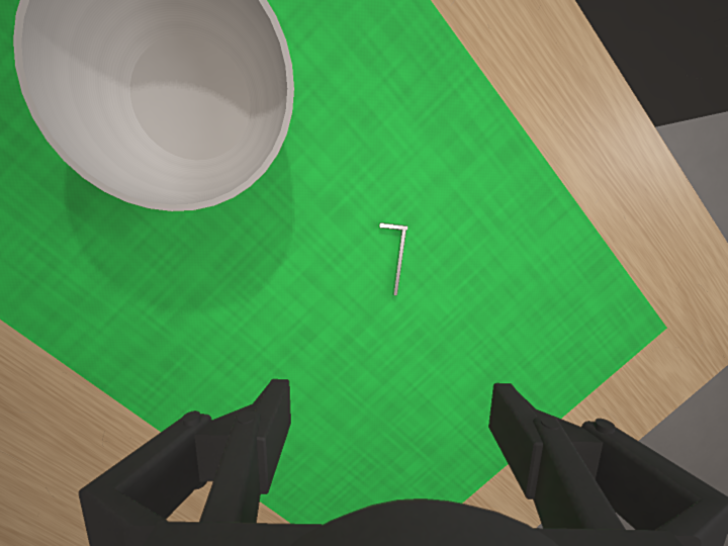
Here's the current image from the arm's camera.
Q: In this picture, how far from the camera is the bowl at (158,93) in centimeters?
A: 17.7 cm
Q: Report the point-to-point distance between the hex key at (399,253) and the surface at (205,11). (Unit: centimeters)
A: 16.2 cm
Q: need distance the surface at (230,160) to the bowl at (158,93)
(Unit: centimeters)
A: 4.9 cm
